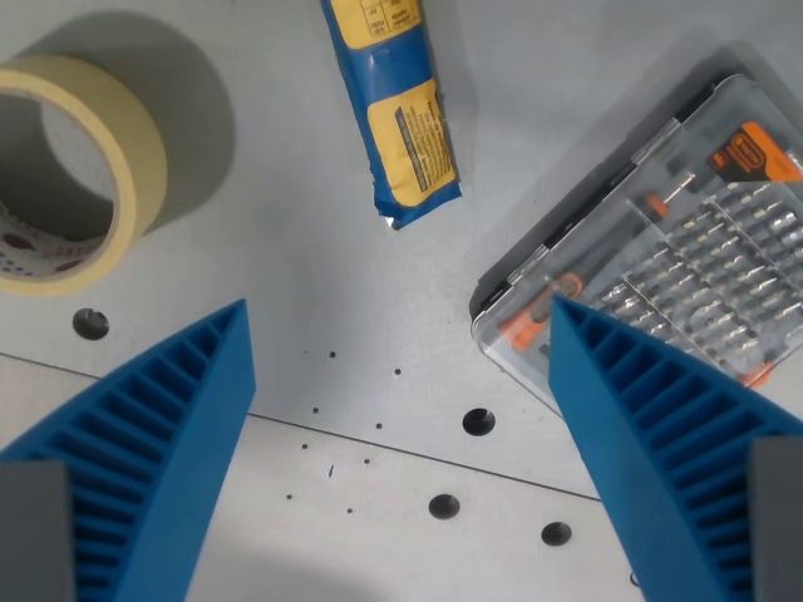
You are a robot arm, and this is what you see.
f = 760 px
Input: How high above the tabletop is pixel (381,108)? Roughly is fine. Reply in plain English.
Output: Pixel (381,108) is 3 cm above the tabletop.
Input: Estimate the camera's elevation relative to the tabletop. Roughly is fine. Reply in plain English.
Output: The camera is 35 cm above the tabletop.
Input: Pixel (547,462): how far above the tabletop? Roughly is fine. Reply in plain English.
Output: Relative to the tabletop, the height of pixel (547,462) is 0 cm.
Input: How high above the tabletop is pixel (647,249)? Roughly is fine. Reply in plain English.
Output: Relative to the tabletop, the height of pixel (647,249) is 2 cm.
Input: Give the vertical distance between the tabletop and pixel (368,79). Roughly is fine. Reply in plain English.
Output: Measured up from the tabletop, pixel (368,79) is at 3 cm.
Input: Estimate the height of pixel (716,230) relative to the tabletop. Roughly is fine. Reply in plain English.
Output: Relative to the tabletop, the height of pixel (716,230) is 2 cm.
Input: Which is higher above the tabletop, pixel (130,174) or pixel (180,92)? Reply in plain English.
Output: The one that's higher is pixel (130,174).
